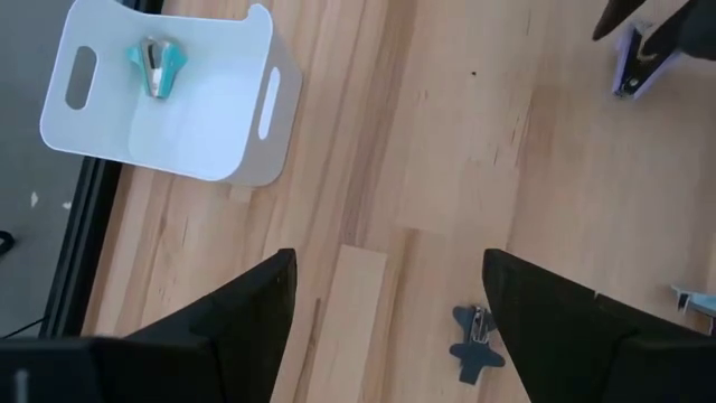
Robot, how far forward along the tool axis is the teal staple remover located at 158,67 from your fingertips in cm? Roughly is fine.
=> 29 cm.
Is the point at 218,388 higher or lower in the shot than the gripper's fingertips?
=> Lower.
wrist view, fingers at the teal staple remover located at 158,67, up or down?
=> Up.
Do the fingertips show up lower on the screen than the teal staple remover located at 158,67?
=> Yes.
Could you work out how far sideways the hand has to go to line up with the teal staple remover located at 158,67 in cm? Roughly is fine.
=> Left: 21 cm.
